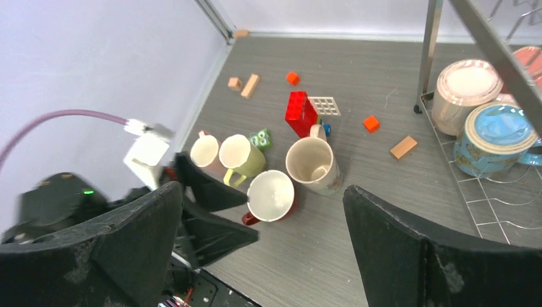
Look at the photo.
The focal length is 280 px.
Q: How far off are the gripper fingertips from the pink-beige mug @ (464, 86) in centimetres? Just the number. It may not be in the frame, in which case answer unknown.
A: 42.8
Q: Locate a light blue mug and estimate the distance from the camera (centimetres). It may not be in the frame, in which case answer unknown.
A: (496, 130), 38.3 centimetres
